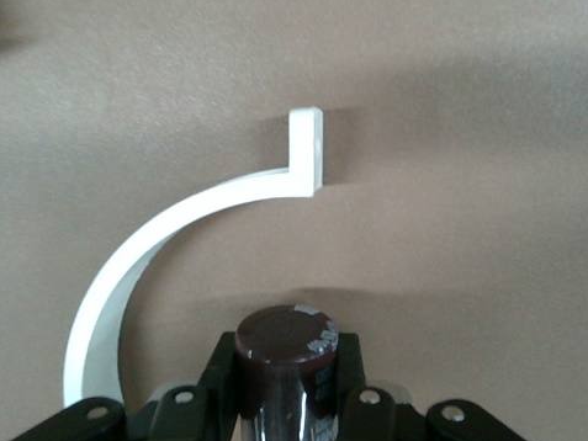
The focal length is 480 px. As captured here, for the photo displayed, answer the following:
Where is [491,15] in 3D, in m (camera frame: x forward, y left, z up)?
(0.143, -0.062, 0.064)

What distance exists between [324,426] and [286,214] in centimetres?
6.8

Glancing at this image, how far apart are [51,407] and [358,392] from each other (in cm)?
13.9

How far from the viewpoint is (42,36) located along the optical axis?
0.531 ft

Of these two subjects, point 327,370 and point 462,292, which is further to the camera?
point 462,292

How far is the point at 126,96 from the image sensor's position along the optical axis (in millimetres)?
164

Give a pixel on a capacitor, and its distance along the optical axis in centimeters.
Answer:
(287, 389), 13.6 centimeters

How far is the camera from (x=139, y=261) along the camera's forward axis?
15.9 centimetres

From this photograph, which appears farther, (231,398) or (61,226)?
(61,226)

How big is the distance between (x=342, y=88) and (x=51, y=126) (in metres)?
0.102

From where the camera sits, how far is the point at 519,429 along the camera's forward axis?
176mm

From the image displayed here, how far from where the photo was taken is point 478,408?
0.367ft

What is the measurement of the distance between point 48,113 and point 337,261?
11.3 cm

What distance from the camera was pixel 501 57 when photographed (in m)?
0.145

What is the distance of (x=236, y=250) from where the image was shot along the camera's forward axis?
172mm

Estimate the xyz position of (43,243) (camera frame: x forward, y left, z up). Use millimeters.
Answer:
(180, 92, -8)

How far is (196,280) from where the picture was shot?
0.578ft
